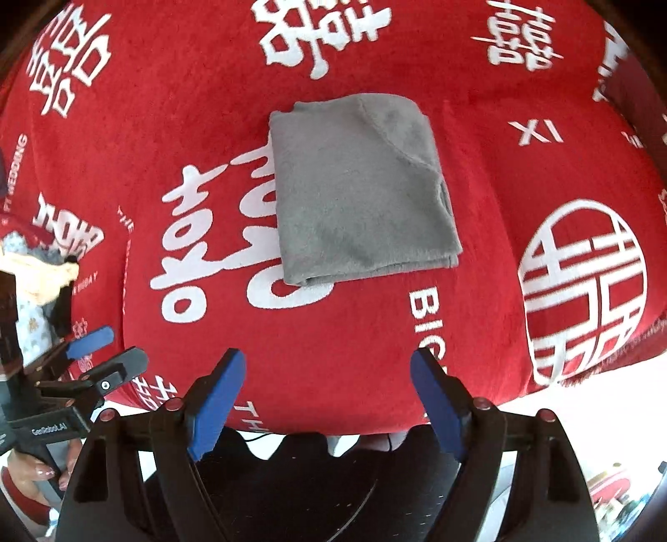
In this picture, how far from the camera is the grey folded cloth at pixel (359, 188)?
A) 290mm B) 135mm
A
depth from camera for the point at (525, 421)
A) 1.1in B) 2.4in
B
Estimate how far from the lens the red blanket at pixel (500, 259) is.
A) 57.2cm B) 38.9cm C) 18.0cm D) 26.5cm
D
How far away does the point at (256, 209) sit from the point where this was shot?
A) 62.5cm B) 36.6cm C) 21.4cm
B
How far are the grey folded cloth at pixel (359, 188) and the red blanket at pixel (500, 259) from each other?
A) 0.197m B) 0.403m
A
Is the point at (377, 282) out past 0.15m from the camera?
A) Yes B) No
A
